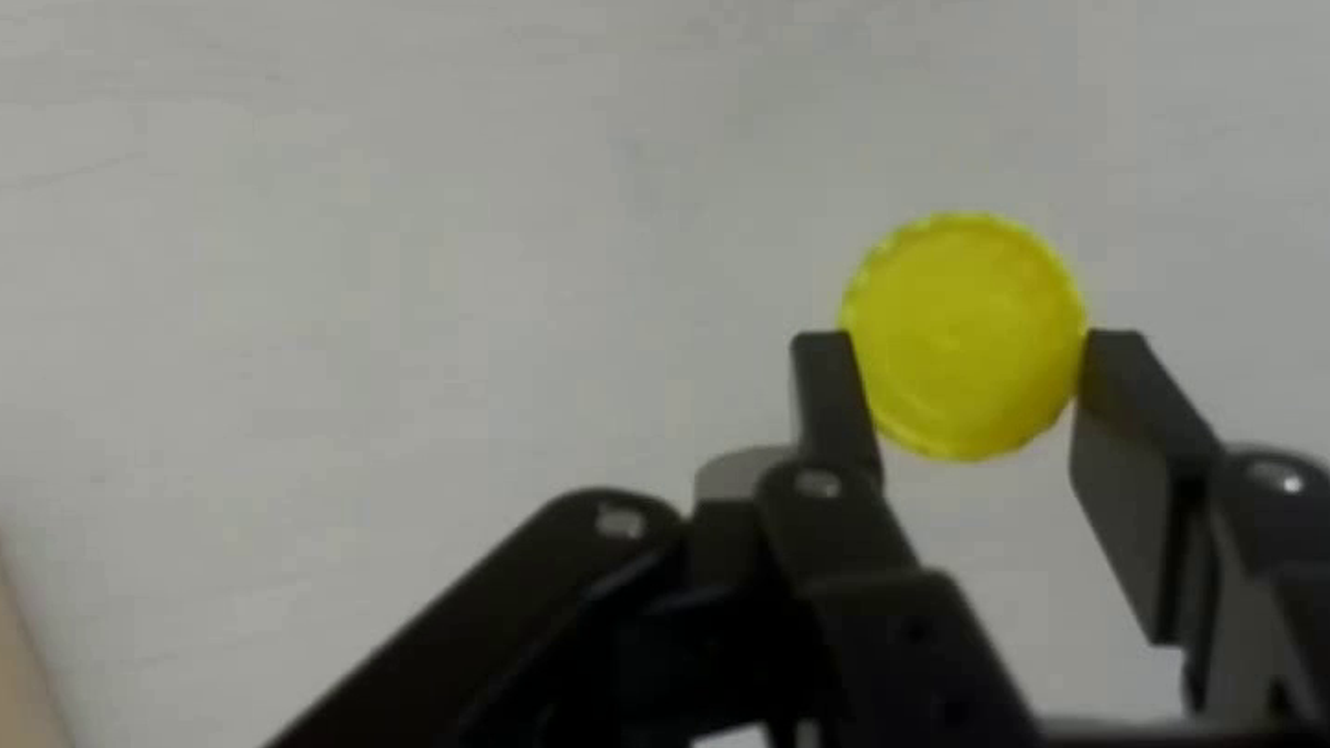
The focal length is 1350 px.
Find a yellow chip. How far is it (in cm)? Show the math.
Location: (966, 308)
Endpoints: (929, 217), (1009, 449)
Size in the image = √((1009 - 929)² + (449 - 217)²) = 245 px
Real size ≈ 3.0 cm
Distance = focal length × real size / size in the image = 1350 × 3.0 / 245 = 16.5 cm
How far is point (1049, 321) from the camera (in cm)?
16.6
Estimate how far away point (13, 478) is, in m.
0.239
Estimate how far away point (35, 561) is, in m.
0.244
